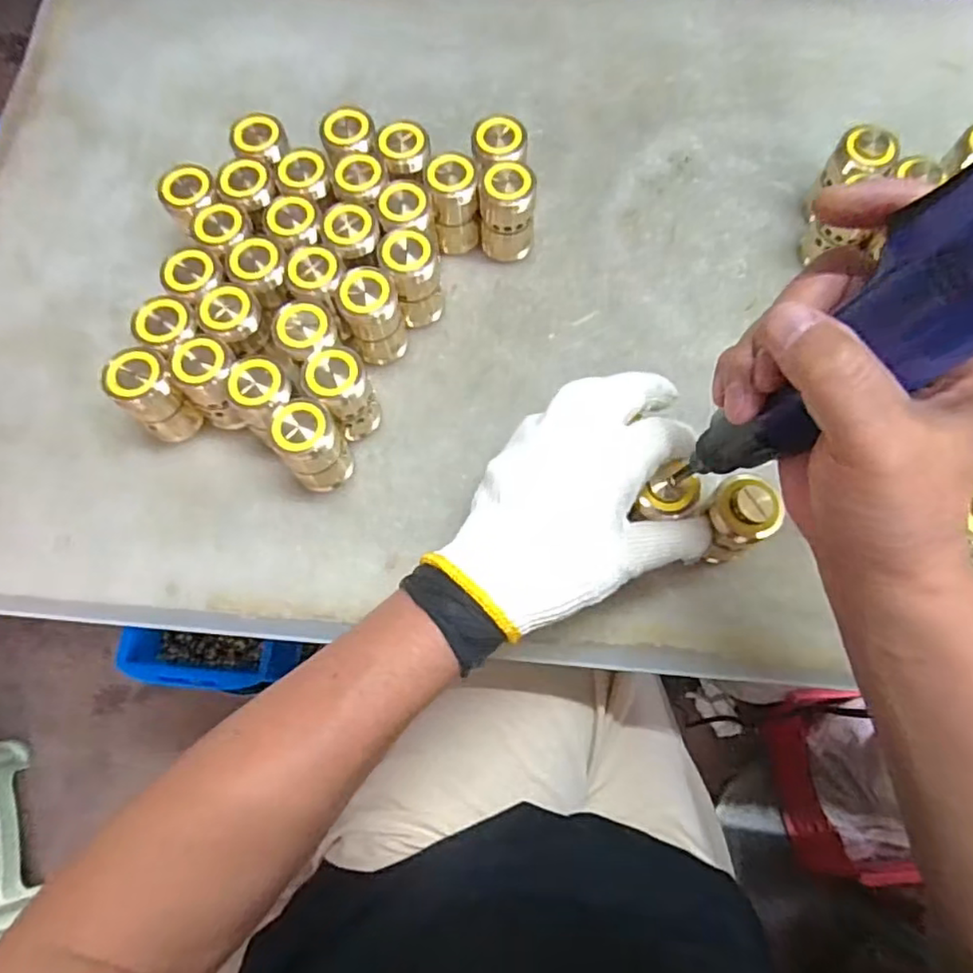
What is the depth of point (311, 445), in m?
0.381
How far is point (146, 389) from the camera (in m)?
0.391
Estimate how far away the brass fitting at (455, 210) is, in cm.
45.6
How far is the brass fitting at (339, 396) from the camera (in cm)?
40.6
